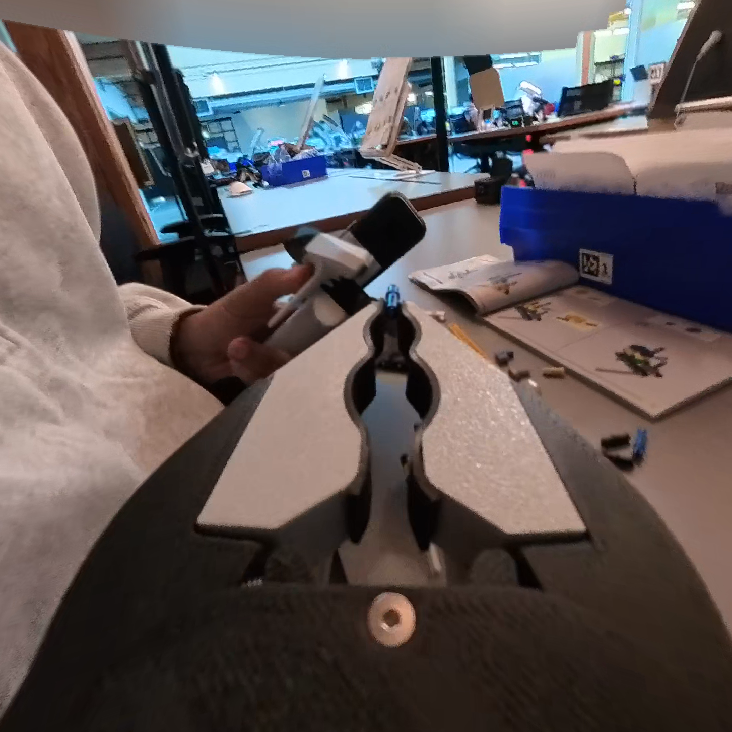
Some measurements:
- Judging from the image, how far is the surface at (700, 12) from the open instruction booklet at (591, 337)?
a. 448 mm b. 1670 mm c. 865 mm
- a.
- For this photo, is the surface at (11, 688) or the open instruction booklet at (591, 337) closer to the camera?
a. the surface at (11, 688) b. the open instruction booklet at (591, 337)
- a.
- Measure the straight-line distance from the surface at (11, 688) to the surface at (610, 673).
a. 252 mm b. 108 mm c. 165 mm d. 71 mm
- c.
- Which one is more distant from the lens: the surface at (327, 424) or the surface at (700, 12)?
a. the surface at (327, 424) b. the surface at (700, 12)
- b.
